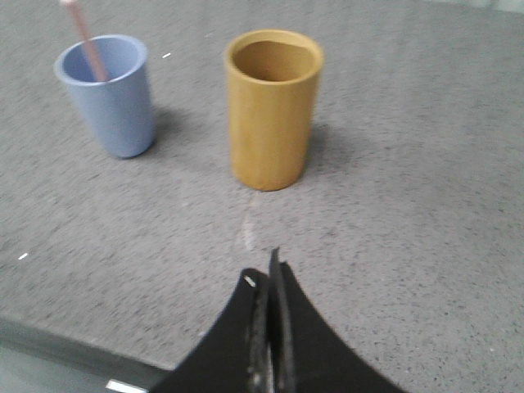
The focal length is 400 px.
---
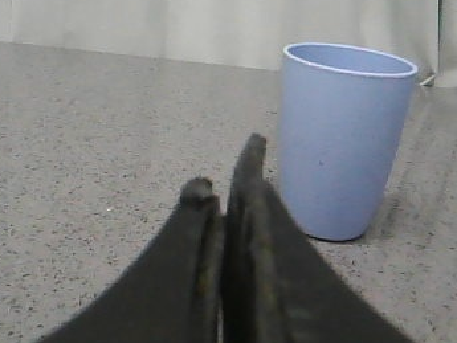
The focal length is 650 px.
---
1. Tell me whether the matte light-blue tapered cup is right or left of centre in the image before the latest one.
Left.
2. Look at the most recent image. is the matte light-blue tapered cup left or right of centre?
Right.
